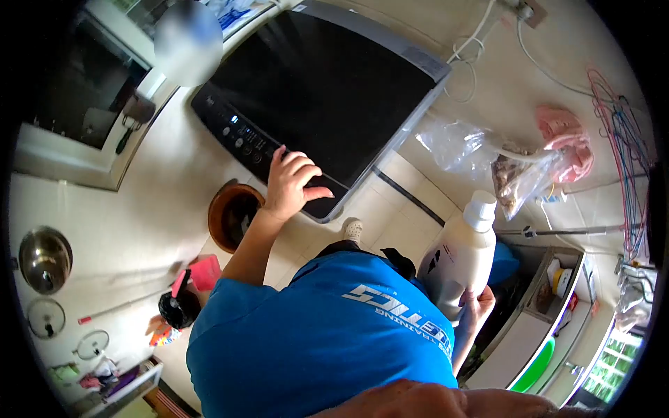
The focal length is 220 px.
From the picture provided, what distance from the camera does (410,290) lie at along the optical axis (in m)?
0.30

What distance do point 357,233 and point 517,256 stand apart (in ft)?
3.76

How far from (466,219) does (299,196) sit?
292 mm

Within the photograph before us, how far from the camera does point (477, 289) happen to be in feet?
1.02

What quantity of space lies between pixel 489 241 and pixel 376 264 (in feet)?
0.69

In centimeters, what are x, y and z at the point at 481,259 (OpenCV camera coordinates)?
(24.6, 7.3, 30.1)

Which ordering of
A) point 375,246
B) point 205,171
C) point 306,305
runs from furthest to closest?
point 375,246 → point 205,171 → point 306,305

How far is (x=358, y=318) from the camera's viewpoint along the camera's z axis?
0.20 meters

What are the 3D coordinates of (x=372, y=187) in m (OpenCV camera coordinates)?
(0.219, -0.181, 1.329)

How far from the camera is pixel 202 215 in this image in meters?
1.16

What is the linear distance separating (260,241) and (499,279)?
4.788ft

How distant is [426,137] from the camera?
0.71 m

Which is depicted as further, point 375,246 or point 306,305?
point 375,246

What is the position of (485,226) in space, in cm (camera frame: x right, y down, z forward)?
(25.3, 1.8, 30.3)

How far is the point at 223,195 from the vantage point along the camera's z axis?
46.21 inches

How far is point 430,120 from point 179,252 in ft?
5.07

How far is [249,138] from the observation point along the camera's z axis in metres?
0.44

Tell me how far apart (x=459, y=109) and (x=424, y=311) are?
71.4 cm

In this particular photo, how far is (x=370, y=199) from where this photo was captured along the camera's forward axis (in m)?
1.32

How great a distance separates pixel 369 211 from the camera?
52.24 inches

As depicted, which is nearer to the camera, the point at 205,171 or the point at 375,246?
the point at 205,171

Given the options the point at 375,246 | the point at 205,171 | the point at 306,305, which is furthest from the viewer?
the point at 375,246
